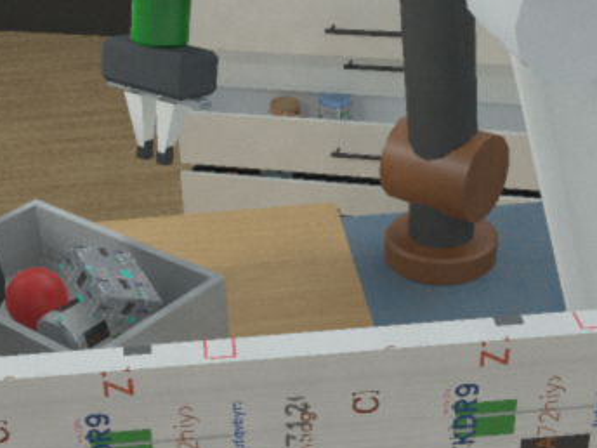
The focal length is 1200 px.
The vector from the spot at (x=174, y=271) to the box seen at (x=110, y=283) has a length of 0.10 m.
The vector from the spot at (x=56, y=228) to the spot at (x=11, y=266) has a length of 0.07 m.
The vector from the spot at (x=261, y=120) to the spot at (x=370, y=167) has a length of 0.25 m.
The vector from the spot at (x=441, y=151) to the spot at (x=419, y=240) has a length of 0.12 m.
